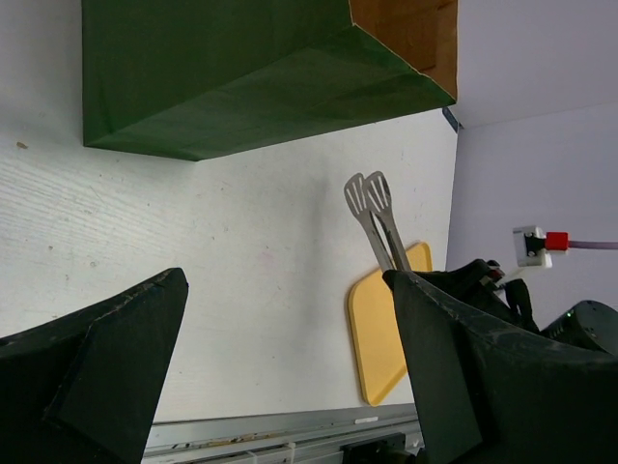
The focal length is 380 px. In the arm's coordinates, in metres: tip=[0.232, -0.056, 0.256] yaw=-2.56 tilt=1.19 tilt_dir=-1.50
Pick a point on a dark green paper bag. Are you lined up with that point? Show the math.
Dark green paper bag: at (191, 79)
Where the gripper would land if lowered vertically: (65, 267)
Offset right in the image: about 0.001 m
Offset up in the image: about 0.103 m
Image right, in the arm's axes = (cos(yaw), sin(yaw)) = (cos(-2.56), sin(-2.56)) = (-0.836, -0.549)
Image up, in the arm's axes = (-sin(yaw), cos(yaw)) = (0.549, -0.836)
Move = offset right * image right + offset up * image up = 0.001 * (-0.836, -0.549) + 0.103 * (0.549, -0.836) = (0.056, -0.087) m
New position = tip + move = (0.232, -0.056) + (0.056, -0.087) = (0.288, -0.143) m
Length of the move = sqrt(0.056^2 + (-0.087)^2) = 0.103 m
Lined up (within 0.02 m)? 0.103 >= 0.02, so no
